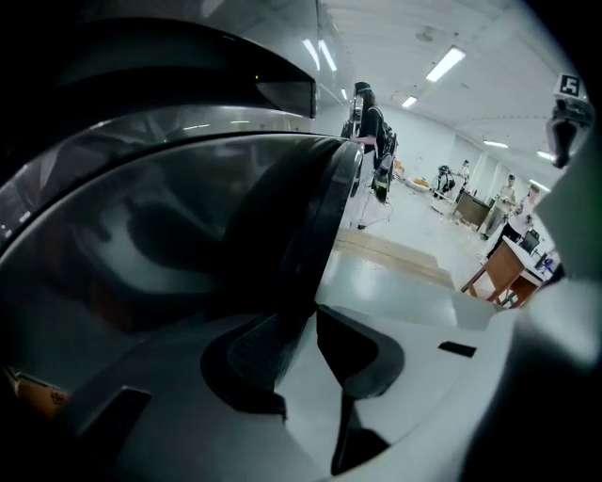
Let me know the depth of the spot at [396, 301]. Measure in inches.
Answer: Approximately 26.1in.
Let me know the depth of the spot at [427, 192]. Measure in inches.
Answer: Approximately 134.3in.
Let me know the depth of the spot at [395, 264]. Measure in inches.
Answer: Approximately 42.8in.
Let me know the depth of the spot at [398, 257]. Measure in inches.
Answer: Approximately 47.0in.
